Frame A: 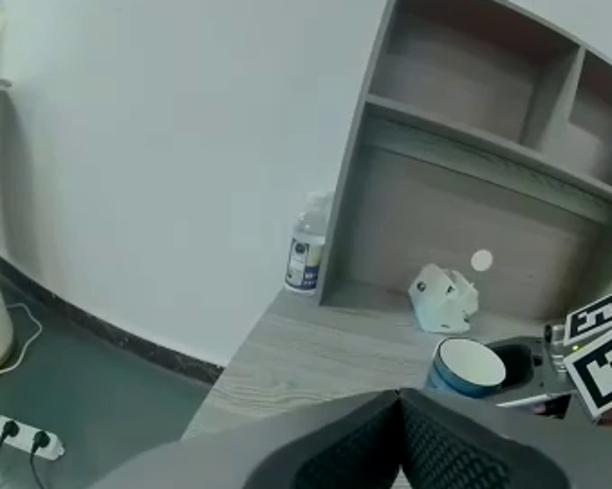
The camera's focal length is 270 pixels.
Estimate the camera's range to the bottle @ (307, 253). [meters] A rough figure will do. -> The bottle @ (307, 253) sits 0.46 meters from the camera.
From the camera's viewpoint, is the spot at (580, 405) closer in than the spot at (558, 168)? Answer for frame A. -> Yep
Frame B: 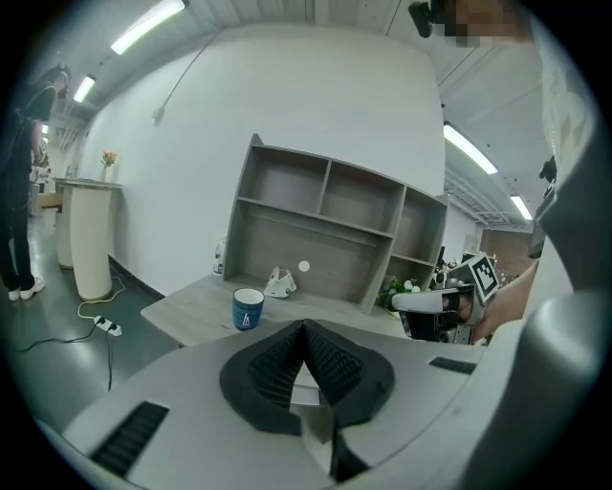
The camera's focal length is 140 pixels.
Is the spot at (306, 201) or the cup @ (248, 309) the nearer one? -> When the spot at (306, 201) and the cup @ (248, 309) are compared by distance to the camera, the closer is the cup @ (248, 309).
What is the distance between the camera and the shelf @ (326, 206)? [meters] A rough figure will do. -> As far as I can tell, the shelf @ (326, 206) is 0.64 meters from the camera.
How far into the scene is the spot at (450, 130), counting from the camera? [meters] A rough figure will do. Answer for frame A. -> The range from the camera to the spot at (450, 130) is 0.36 meters.
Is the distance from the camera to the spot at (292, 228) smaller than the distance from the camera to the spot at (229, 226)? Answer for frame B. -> Nope
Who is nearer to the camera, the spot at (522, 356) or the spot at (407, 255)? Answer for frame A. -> Of the spot at (522, 356) and the spot at (407, 255), the camera is closer to the spot at (522, 356).
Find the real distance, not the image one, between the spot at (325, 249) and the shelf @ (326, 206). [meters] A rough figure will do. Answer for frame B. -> The spot at (325, 249) and the shelf @ (326, 206) sit about 0.19 meters from each other.
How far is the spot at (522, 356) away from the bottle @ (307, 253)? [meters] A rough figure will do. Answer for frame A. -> Going straight from the spot at (522, 356) to the bottle @ (307, 253) covers 0.35 meters.
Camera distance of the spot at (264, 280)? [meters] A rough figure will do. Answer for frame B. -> The camera sees the spot at (264, 280) at a depth of 0.67 meters.
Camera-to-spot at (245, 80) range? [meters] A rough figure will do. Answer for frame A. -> The distance between the camera and the spot at (245, 80) comes out to 0.55 meters.
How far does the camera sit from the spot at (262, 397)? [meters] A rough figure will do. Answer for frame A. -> Measured from the camera, the spot at (262, 397) is 0.29 meters away.
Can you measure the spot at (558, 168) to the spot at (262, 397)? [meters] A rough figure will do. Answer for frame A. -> The distance of the spot at (558, 168) from the spot at (262, 397) is about 0.54 meters.
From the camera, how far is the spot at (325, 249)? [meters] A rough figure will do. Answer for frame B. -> The distance between the lens and the spot at (325, 249) is 0.66 meters.
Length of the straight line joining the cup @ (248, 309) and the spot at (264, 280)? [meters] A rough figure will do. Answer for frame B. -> Between the cup @ (248, 309) and the spot at (264, 280), the distance is 0.36 meters.
